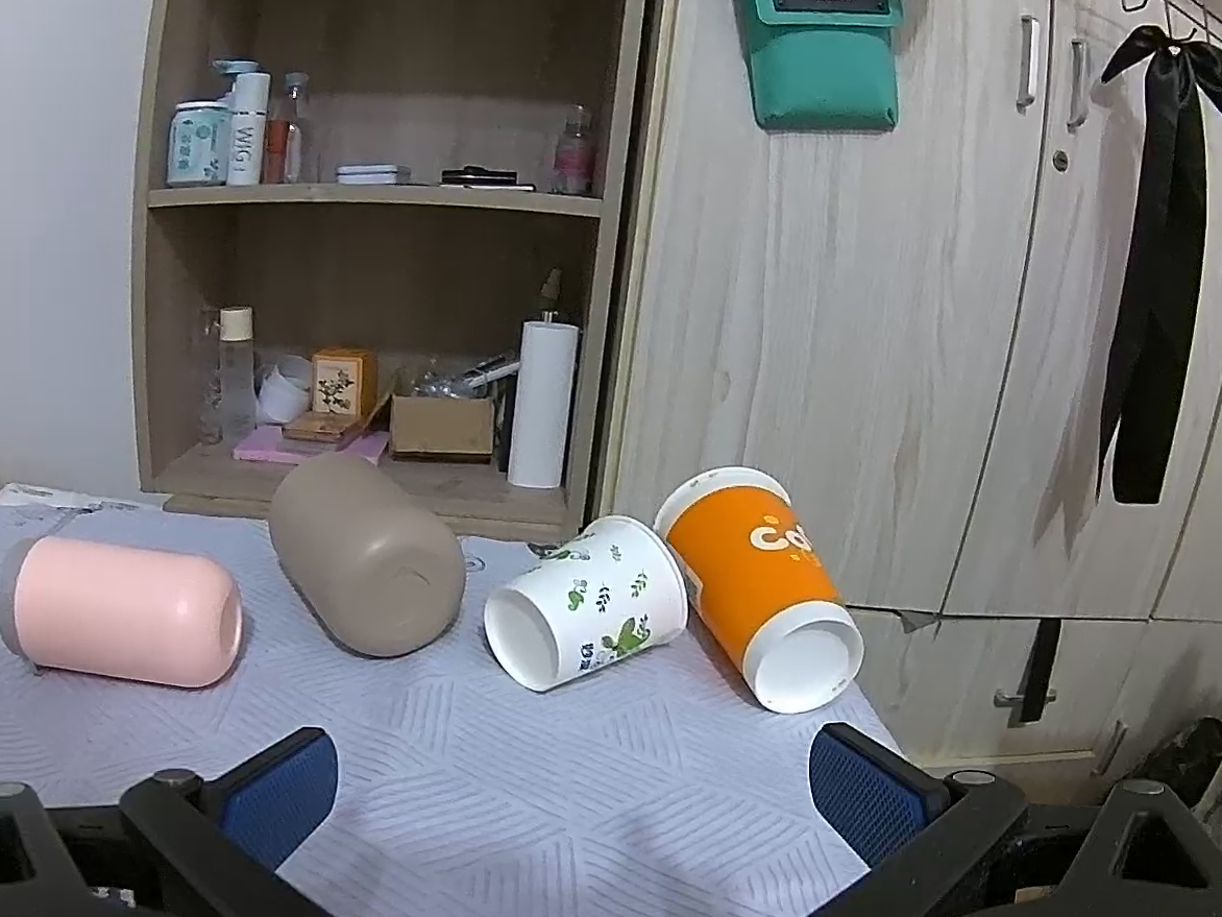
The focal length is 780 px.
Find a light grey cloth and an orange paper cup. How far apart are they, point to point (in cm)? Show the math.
Light grey cloth: at (622, 809), depth ~ 29.8 cm
Orange paper cup: at (762, 586), depth ~ 37.8 cm
Offset across the image ~ 11.4 cm
Depth offset = 37.8 - 29.8 = 8.0 cm
Total distance = sqrt(offset across the image**2 + depth offset**2) = sqrt(11.4**2 + 8.0**2) = 13.9 cm
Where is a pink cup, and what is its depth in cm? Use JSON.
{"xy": [113, 610], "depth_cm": 30.1}
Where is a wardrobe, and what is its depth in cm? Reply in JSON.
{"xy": [872, 318], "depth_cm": 67.2}
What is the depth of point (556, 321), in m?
0.873
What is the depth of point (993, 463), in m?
0.738
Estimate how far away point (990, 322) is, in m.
0.673
